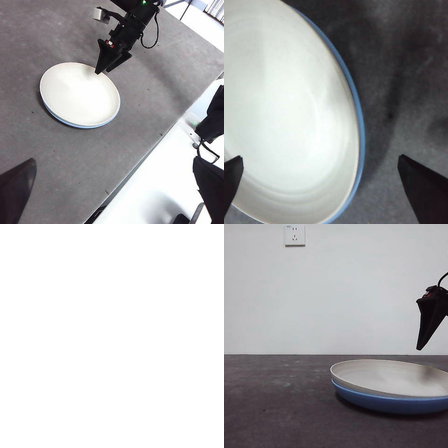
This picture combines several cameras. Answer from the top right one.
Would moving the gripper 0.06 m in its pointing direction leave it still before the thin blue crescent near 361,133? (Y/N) N.
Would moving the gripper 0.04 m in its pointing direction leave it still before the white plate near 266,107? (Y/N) Y.
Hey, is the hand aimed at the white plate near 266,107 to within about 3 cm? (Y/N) N.
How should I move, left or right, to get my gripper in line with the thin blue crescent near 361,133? Right.
